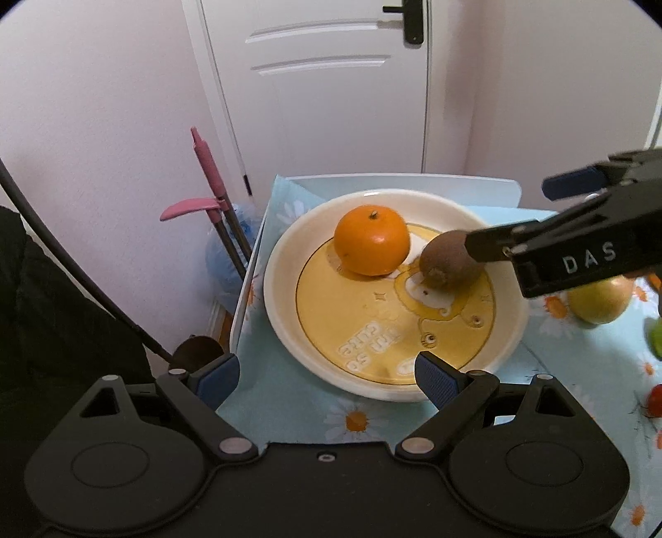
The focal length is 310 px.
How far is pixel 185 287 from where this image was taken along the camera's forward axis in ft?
3.124

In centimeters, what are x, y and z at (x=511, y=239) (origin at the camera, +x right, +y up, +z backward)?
(9.5, 2.4, -13.7)

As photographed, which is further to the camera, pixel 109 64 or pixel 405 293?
pixel 109 64

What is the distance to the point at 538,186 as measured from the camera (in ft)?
2.100

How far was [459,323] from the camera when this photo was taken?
0.732 feet

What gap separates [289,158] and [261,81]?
36.3 cm

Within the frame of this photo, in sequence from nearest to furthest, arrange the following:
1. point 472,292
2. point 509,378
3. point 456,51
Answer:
point 509,378
point 472,292
point 456,51

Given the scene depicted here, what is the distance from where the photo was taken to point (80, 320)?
34.1cm

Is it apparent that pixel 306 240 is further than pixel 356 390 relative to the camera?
Yes

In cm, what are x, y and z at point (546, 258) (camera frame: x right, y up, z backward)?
(9.1, 1.2, -10.5)

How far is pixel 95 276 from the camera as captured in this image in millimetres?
541

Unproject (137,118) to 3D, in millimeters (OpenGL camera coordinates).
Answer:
(-510, 449, -621)

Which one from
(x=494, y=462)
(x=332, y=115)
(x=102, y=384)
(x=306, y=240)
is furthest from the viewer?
(x=332, y=115)

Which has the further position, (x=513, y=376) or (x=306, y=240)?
(x=306, y=240)

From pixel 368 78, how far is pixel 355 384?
110.7 cm

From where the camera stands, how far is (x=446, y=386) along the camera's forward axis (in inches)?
4.11

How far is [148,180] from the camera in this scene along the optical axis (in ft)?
2.368

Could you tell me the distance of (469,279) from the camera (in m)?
0.220

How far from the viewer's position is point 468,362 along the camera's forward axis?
0.201m

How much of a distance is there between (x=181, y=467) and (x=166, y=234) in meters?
0.921

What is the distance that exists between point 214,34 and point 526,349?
1.246 metres

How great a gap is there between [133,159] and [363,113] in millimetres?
824

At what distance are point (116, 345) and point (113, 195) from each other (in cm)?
39.8
